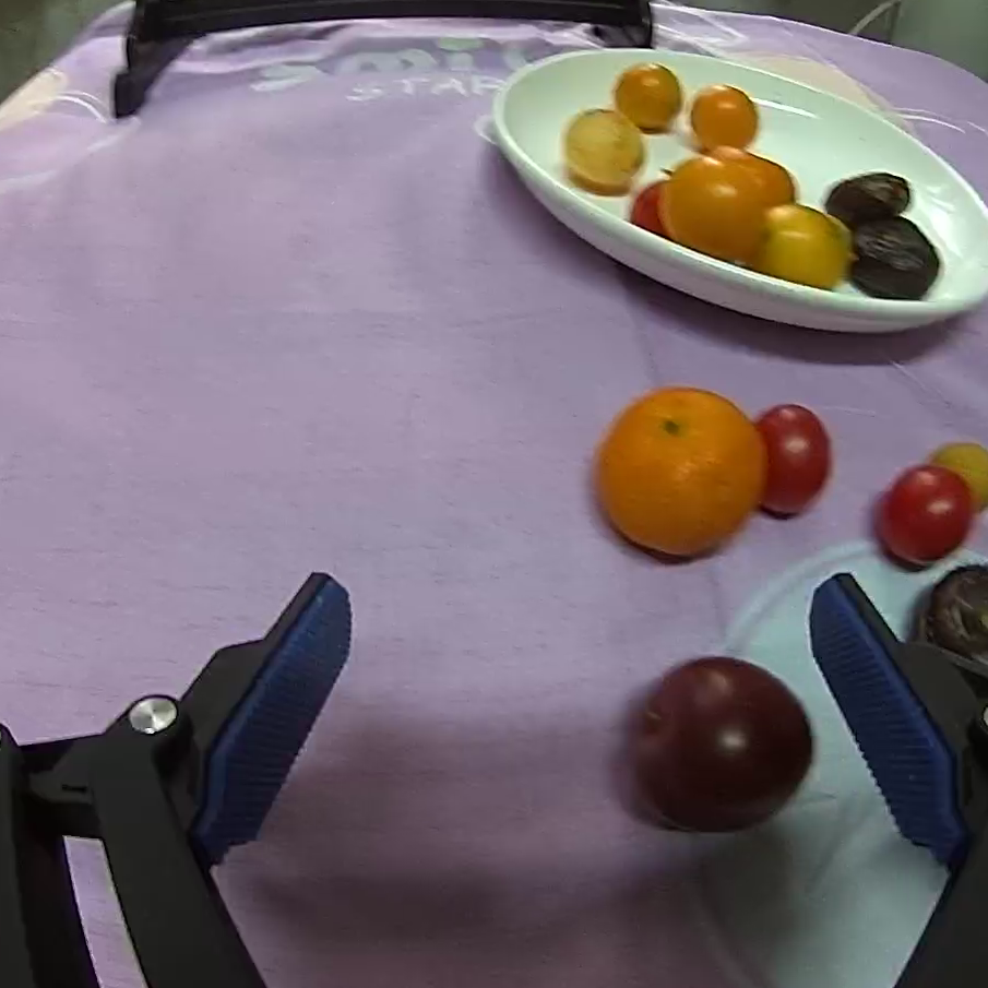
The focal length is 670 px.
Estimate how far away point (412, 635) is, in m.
0.150
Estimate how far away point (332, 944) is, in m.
0.096
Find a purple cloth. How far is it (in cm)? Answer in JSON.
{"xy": [155, 368], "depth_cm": 19.0}
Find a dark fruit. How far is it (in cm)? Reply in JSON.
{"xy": [719, 737], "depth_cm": 11.3}
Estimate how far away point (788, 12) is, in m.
0.987
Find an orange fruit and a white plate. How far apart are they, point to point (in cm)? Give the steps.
Orange fruit: at (683, 461), depth ≈ 15.9 cm
White plate: at (823, 135), depth ≈ 36.8 cm
Difference in the image plane ≈ 21.4 cm
Depth difference = 36.8 - 15.9 = 20.9 cm
Straight-line distance = √(difference in the image plane² + depth difference²) = √(21.4² + 20.9²) = 29.9 cm
